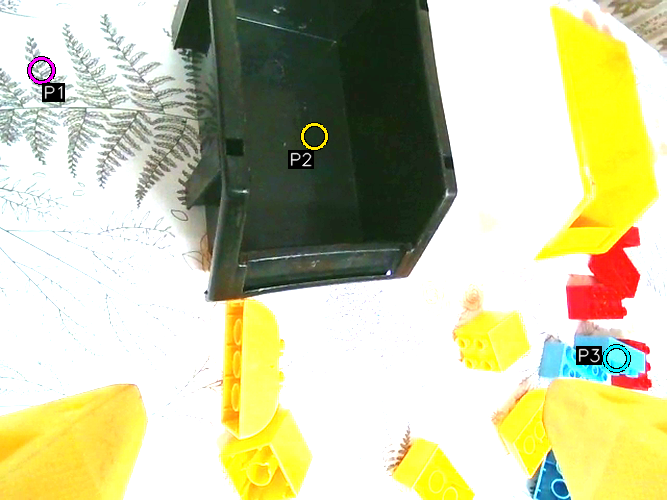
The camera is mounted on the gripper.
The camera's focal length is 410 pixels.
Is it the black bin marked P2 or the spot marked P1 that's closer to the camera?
spot marked P1
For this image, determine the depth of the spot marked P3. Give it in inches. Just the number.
14.0
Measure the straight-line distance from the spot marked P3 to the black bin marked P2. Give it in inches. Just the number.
12.8
